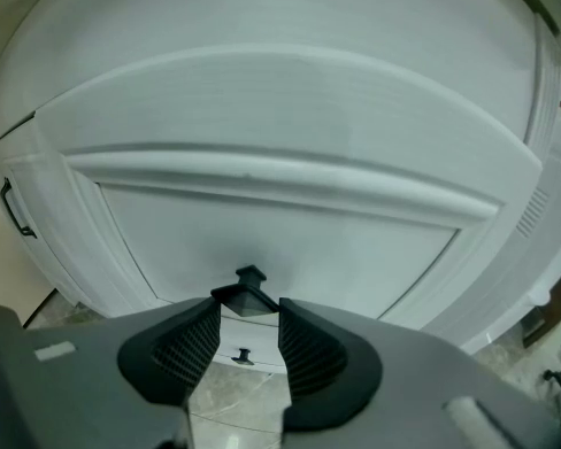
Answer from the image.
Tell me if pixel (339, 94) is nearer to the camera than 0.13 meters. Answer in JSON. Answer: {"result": true}
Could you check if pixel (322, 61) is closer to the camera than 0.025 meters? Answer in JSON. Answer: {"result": false}
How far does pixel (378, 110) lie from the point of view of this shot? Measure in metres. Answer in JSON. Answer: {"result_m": 0.055}
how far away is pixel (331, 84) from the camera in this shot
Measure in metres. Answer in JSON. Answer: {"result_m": 0.050}
